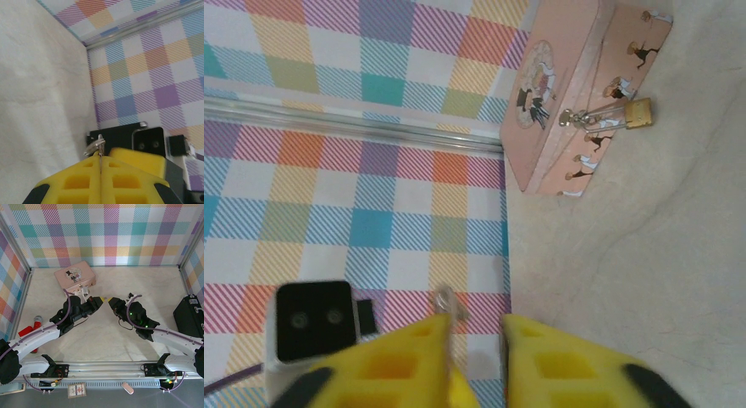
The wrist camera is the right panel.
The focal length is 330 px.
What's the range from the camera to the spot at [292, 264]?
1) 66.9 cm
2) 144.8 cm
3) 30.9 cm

1) 66.9 cm

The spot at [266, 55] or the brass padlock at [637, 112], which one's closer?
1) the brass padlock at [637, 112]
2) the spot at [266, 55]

1) the brass padlock at [637, 112]

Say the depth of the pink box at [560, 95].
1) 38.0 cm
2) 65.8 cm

1) 38.0 cm

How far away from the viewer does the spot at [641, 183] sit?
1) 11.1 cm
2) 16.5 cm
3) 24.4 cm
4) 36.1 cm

4) 36.1 cm

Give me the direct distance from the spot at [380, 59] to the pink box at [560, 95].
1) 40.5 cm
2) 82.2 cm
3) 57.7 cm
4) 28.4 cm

1) 40.5 cm

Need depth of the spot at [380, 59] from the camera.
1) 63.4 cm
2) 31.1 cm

1) 63.4 cm

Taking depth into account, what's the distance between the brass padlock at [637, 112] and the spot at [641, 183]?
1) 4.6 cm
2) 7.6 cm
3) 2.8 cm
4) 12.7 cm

2) 7.6 cm

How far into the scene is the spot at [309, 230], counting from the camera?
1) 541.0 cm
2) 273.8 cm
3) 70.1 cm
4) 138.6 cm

3) 70.1 cm

